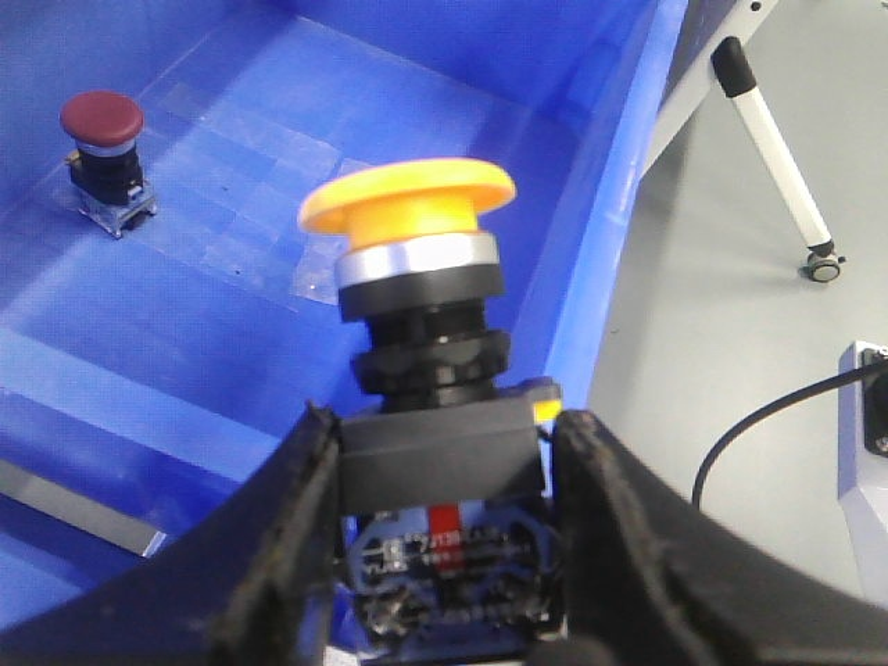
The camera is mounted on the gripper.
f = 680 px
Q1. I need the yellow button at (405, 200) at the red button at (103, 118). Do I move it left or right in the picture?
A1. Left

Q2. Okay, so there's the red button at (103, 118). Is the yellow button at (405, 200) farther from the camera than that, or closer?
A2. Closer

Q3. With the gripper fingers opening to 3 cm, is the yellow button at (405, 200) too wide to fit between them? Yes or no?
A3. No

